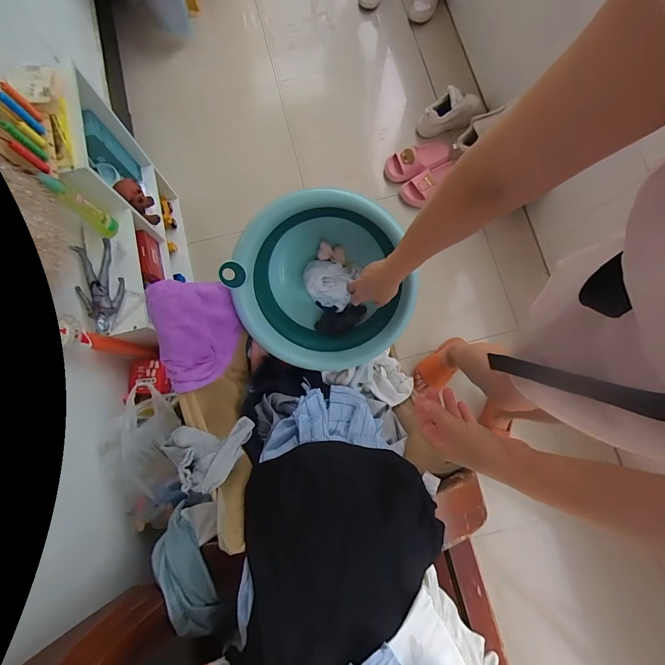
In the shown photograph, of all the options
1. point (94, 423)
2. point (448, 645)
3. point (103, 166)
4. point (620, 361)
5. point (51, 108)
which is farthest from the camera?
point (103, 166)

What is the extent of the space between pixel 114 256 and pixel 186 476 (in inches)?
22.47

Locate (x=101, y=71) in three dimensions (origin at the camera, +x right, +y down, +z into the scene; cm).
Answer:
(-78.2, -88.3, 117.6)

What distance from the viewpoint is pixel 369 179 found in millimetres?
1634

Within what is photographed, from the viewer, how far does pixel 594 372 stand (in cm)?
41.9

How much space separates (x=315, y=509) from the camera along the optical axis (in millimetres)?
545

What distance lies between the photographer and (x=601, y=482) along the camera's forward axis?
29.2cm

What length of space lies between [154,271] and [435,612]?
1.012 m

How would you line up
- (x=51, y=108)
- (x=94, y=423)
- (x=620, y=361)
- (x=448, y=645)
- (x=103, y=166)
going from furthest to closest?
1. (x=103, y=166)
2. (x=94, y=423)
3. (x=51, y=108)
4. (x=448, y=645)
5. (x=620, y=361)

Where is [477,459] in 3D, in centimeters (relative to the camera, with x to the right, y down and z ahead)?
(15.3, 13.4, 36.8)

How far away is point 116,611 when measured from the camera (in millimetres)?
548

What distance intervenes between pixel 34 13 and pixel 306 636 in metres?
1.613

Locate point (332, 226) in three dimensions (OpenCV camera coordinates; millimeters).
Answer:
(-1, -232, 762)

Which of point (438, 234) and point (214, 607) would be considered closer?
point (438, 234)

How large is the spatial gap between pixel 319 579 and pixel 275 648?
3.76 inches

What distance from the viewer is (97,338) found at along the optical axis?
77.4 cm

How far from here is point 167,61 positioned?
1.496m

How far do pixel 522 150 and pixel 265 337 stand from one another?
57.1cm

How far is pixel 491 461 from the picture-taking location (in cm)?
35.4

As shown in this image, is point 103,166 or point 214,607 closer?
point 214,607

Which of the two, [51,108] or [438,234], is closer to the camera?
[438,234]

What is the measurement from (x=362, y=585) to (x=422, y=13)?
1905 millimetres

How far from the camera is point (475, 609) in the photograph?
2.505 ft
